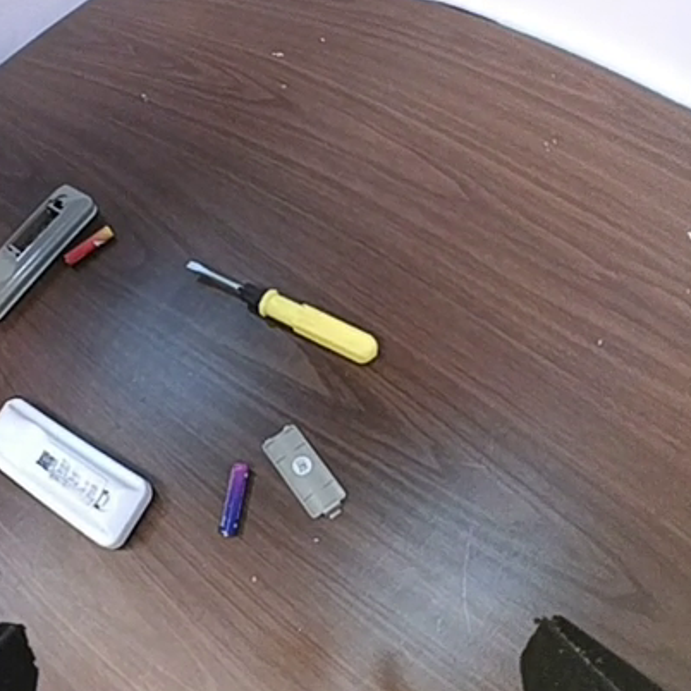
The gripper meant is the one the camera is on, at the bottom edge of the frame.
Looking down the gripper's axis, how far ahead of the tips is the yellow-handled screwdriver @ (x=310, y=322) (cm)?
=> 28.4 centimeters.
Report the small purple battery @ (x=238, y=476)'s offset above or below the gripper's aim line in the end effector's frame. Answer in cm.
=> Down: 11.7 centimeters.
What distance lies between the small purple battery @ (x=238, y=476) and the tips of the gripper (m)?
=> 0.249 meters.
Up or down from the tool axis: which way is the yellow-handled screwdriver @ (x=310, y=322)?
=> Down.
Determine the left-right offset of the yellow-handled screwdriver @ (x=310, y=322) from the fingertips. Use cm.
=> Right: 2.2 centimeters.
